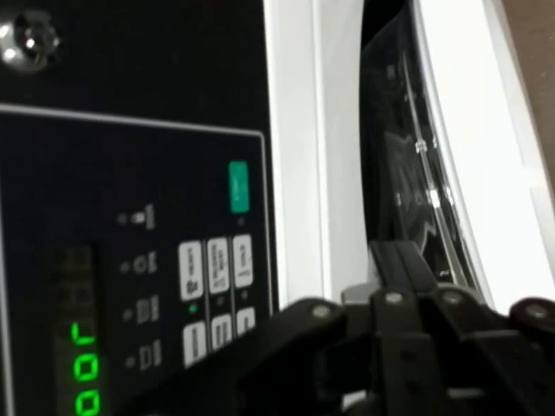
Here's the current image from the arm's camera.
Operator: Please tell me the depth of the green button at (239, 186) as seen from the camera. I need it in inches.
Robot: Estimated at 9.3 in.
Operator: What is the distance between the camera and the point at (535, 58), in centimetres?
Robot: It's about 95.2 cm away.
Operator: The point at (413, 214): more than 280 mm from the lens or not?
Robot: Yes.
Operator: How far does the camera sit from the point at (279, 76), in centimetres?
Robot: The camera is 26.0 cm from the point at (279, 76).
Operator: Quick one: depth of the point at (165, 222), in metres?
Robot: I'd estimate 0.204 m.
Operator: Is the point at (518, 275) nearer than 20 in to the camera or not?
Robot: Yes.
